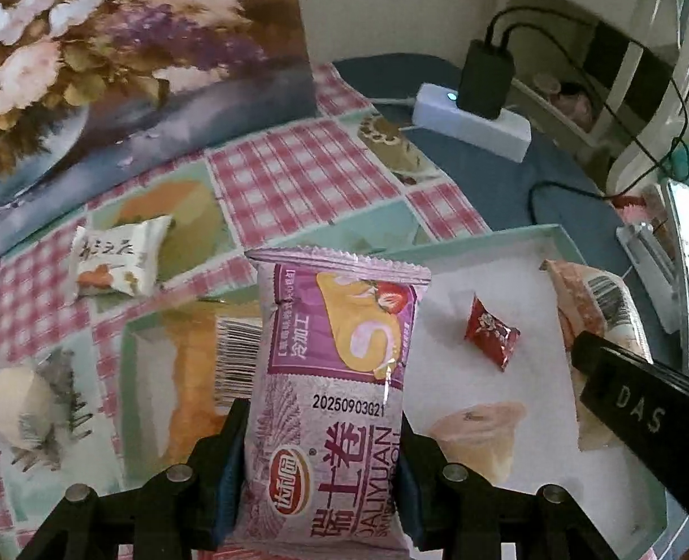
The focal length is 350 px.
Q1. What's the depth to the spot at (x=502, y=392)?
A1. 18.0 centimeters

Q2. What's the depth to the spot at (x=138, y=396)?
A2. 15.7 centimeters

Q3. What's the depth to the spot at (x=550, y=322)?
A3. 20.4 centimeters

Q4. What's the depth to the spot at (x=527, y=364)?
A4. 18.9 centimeters

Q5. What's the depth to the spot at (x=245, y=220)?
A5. 24.0 centimeters

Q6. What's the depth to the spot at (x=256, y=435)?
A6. 8.0 centimeters

